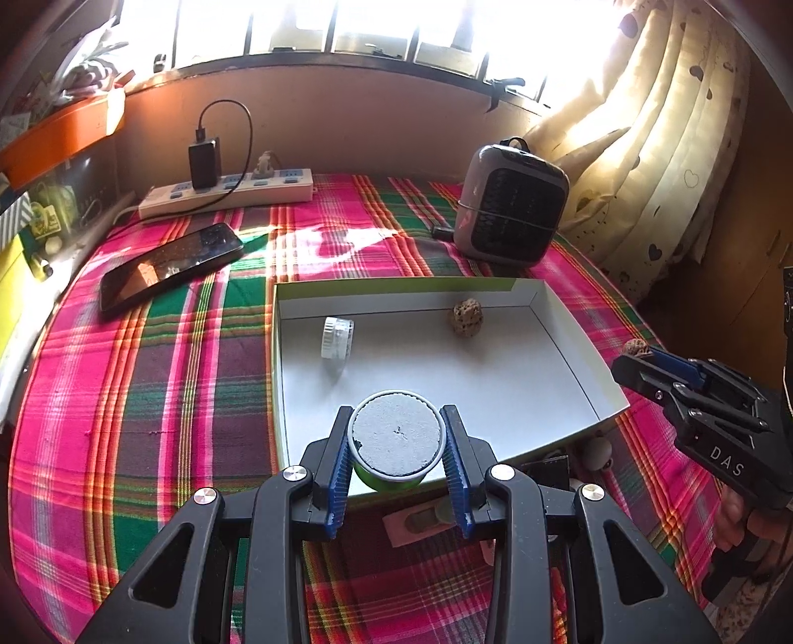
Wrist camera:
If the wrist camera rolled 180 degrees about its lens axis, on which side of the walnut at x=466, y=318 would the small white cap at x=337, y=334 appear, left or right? right
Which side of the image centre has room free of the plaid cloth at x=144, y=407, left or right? right
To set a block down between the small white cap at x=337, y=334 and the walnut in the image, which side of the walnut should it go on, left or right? left
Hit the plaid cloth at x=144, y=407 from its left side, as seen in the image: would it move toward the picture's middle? yes
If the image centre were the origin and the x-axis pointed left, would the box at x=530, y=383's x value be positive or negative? negative
